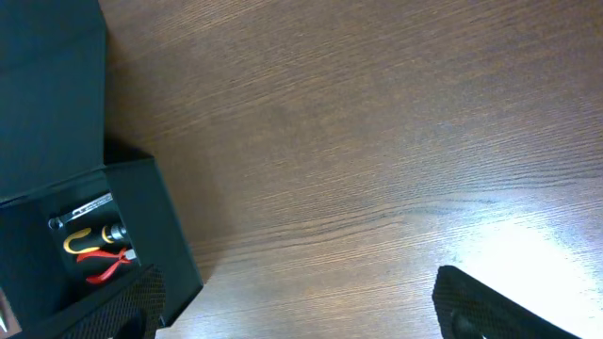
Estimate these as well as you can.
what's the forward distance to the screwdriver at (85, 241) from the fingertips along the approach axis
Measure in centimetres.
23.7 cm
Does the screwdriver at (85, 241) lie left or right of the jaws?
left
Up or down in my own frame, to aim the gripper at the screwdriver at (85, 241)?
down
